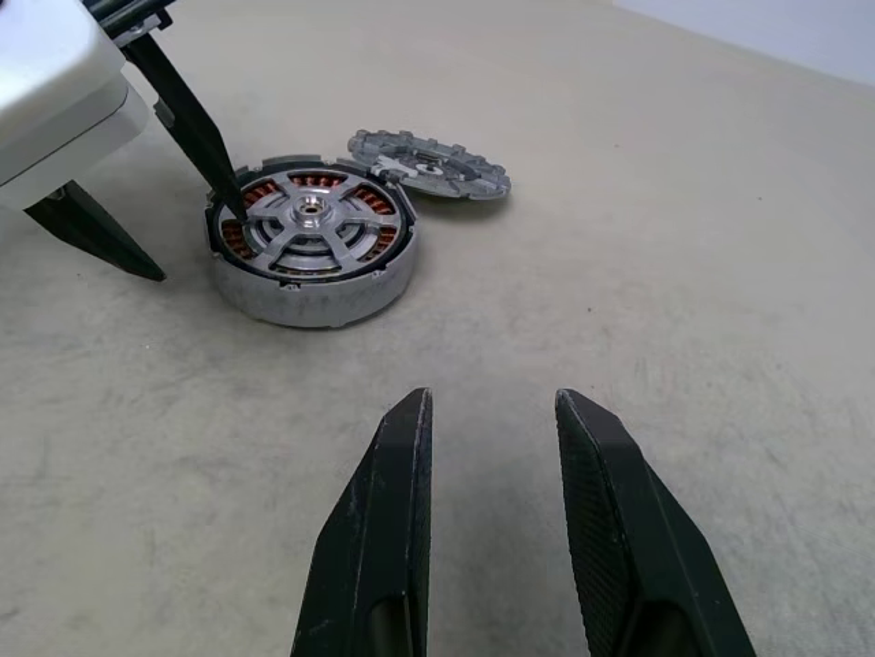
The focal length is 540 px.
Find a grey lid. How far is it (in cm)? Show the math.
Position in the image: (439, 170)
Endpoints: (349, 144), (511, 187)
Apparent size = √((511 − 349)² + (187 − 144)²) = 168 px
True size ≈ 8.7 cm
Distance from the camera = focal length × true size ÷ apparent size = 540 × 8.7 ÷ 168 = 28.0 cm
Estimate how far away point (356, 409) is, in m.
0.199
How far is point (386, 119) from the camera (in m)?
0.340
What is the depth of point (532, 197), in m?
0.307
